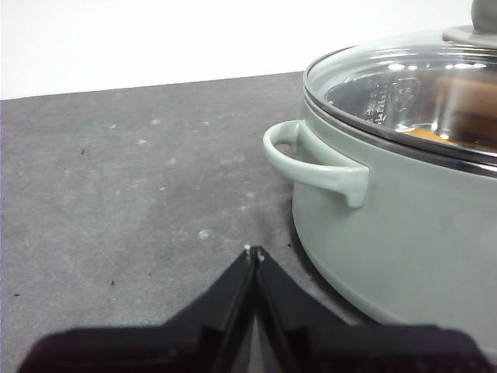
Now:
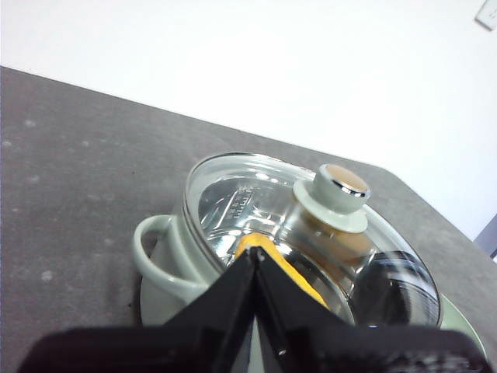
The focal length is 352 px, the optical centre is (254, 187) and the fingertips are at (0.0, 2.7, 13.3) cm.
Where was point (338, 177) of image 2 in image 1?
out of view
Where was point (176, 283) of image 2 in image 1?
[327, 171]
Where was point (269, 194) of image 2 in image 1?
[411, 88]
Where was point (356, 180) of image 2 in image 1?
out of view
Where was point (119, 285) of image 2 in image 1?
[273, 229]
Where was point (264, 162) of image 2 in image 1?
[391, 45]
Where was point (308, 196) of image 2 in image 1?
[473, 35]
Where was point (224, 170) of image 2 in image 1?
[348, 71]
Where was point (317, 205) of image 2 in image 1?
[489, 37]
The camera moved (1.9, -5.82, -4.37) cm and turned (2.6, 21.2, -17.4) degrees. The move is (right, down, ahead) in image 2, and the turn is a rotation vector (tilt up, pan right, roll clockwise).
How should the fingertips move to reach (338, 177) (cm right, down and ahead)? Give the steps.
Same point in image 1: out of view, so can't triangulate
Depth by eye ≈ 28.2 cm
Right of the camera = (x - centre x) * depth / focal length = (338 - 254) * 28.2 / 352 = 6.7 cm
Down from the camera = (y - centre y) * depth / focal length = (177 - 187) * 28.2 / 352 = -0.8 cm
Offset = (right, down, depth) - fingertips = (6.7, -0.8, 28.2) - (0.0, 2.7, 13.3) = (6.7, -3.5, 14.9) cm
If I closed now, would that point be between the fingertips? no
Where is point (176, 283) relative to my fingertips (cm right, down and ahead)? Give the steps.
Same point in image 1: (327, 171)
Lens distortion: small
Corrected for the turn = (327, 171) rotated by (-2.6, -21.2, 17.4) degrees = (196, 190)
Shift in y = 190 - 283 = -93 px
Pixels from centre = 190 - 187 = 3 px
Depth = (focal length * move down - pixels from centre * move ahead) / shift = (352 * (-5.82) - 3 * (-4.37)) / (-93) = (-2048.64 - (-13.11)) / (-93) = -2035.53 / (-93) = 21.9 cm
Right of the camera = (x - centre x) * depth / focal length = (176 - 254) * 21.9 / 352 = -4.9 cm
Down from the camera = (y - centre y) * depth / focal length = (283 - 187) * 21.9 / 352 = 6.0 cm
Offset = (right, down, depth) - fingertips = (-4.9, 6.0, 21.9) - (0.0, 2.7, 13.3) = (-4.9, 3.3, 8.6) cm
If I closed now, would that point be between the fingertips? no
